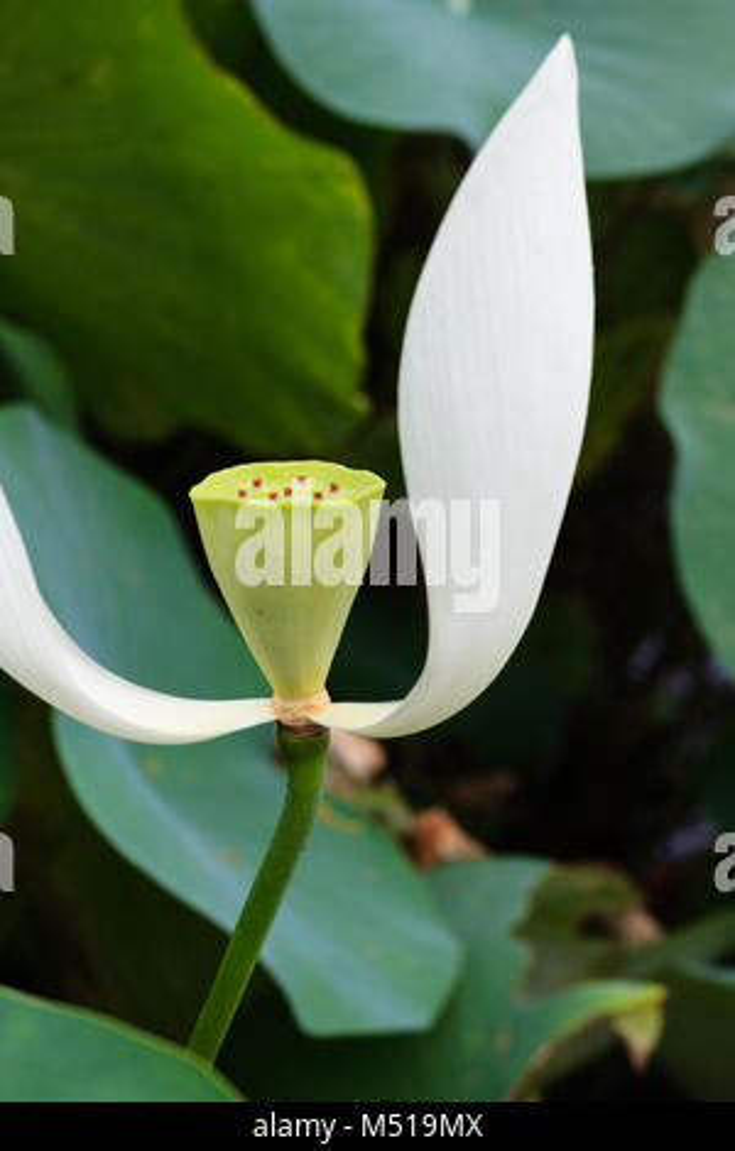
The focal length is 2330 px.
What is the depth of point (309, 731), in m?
0.422
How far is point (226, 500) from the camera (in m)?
0.417
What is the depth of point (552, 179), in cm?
38.5
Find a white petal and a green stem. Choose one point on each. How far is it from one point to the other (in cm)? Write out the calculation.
White petal: at (498, 380), depth: about 38.2 cm
Green stem: at (265, 887), depth: about 41.8 cm
Gap in the image plane: about 9.6 cm
Depth gap = 41.8 - 38.2 = 3.6 cm
Total distance = sqrt(gap in the image plane^2 + depth gap^2) = sqrt(9.6^2 + 3.6^2) = 10.3 cm
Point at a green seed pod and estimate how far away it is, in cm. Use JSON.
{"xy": [290, 559], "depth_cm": 41.6}
